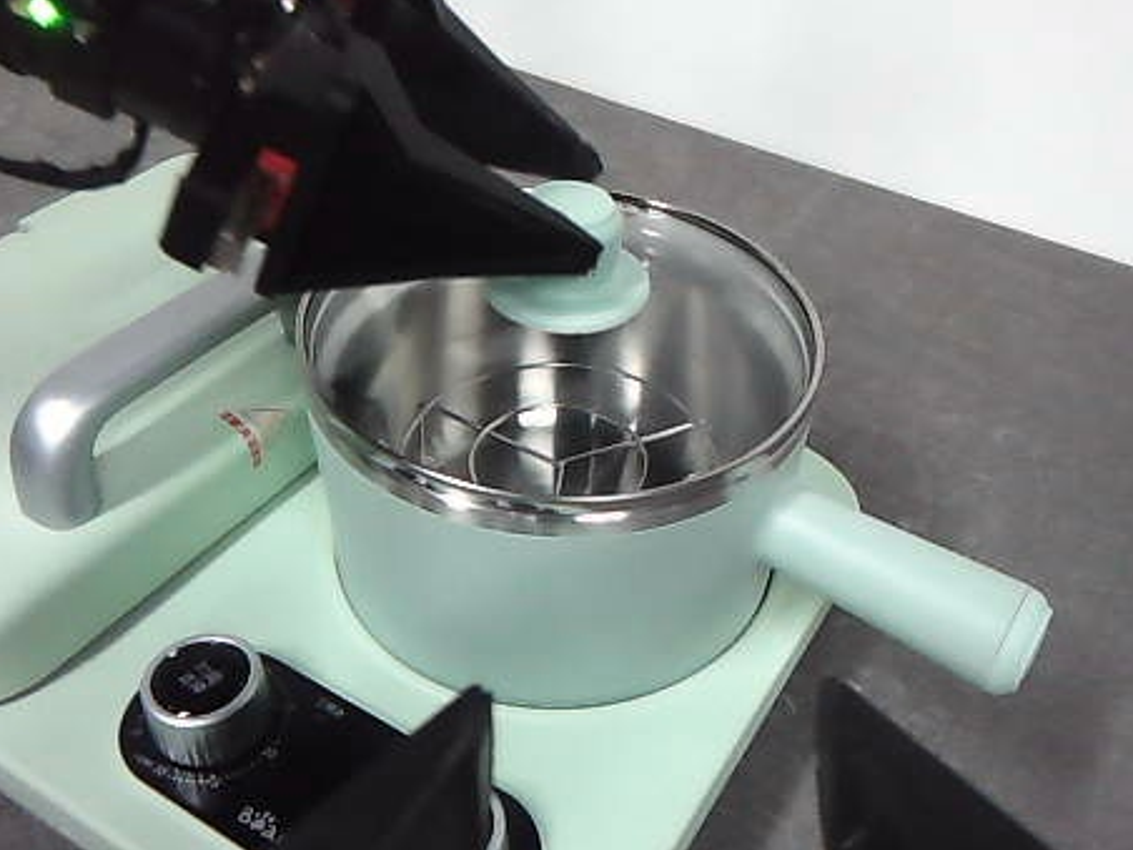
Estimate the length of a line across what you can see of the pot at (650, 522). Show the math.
Real span: about 16.2 cm
Edges: (663, 205), (680, 679)
Span in the image = sqrt((680 - 663)^2 + (679 - 205)^2) = 474 px
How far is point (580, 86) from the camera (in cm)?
80.6
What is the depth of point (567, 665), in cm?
33.4
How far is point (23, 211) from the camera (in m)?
0.631
